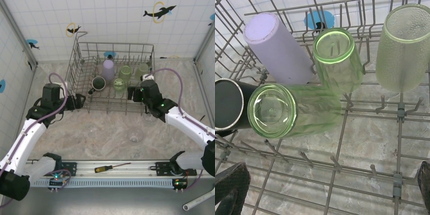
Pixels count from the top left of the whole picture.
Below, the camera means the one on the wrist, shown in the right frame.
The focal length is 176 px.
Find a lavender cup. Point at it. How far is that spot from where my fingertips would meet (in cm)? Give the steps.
Where the fingertips would meet: pixel (333, 171), depth ≈ 9.5 cm
Lavender cup: pixel (274, 45), depth ≈ 26.2 cm
Ahead = object depth − fingertip depth = 26.2 − 9.5 = 16.7 cm
Right of the fingertips ≈ -8.5 cm
Down from the fingertips ≈ -12.8 cm
Total distance = √(ahead² + right² + down²) = √(16.7² + (-8.5)² + (-12.8)²) = 22.7 cm
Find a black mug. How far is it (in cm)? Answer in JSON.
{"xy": [222, 104], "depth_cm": 26.4}
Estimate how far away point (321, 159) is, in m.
0.309
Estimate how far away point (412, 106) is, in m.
0.315
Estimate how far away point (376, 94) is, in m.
0.350
